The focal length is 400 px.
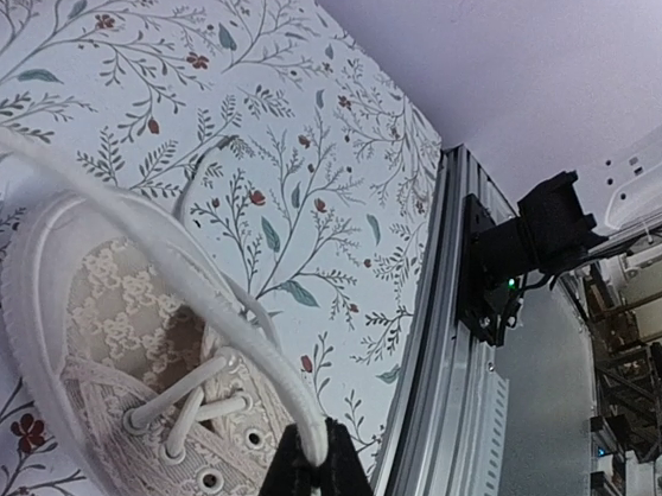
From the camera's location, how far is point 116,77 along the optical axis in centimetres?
21.0

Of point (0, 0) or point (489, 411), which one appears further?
point (489, 411)

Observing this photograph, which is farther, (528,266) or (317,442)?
(528,266)

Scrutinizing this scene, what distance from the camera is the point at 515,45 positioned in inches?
18.02

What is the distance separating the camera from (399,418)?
0.268 meters

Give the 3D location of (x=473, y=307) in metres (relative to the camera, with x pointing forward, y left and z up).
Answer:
(0.382, -0.142, -0.060)

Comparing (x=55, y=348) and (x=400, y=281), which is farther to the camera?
(x=400, y=281)

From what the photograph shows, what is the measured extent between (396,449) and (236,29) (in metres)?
0.358

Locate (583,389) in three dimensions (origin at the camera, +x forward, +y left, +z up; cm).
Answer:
(61.6, -46.4, -26.2)

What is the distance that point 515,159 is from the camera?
0.581m

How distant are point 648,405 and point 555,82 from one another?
369.4cm

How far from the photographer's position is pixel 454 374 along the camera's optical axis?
1.090ft

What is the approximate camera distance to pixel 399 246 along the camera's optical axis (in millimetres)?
348

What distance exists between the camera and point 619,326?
367.0 centimetres

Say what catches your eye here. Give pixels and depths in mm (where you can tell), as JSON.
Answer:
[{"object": "aluminium rail", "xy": [460, 349], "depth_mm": 353}, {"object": "cream lace", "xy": [268, 369]}]

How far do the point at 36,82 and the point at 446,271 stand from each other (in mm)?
367

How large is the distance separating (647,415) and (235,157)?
4064 millimetres

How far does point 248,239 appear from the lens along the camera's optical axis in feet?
0.779
